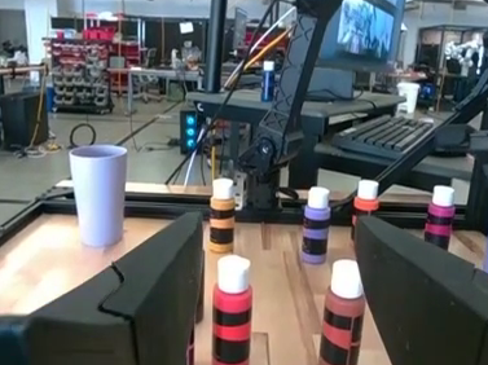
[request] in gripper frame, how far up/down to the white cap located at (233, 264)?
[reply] Down by 14.6 centimeters.
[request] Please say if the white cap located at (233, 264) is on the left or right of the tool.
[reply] left
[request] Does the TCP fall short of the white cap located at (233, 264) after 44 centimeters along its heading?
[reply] No.
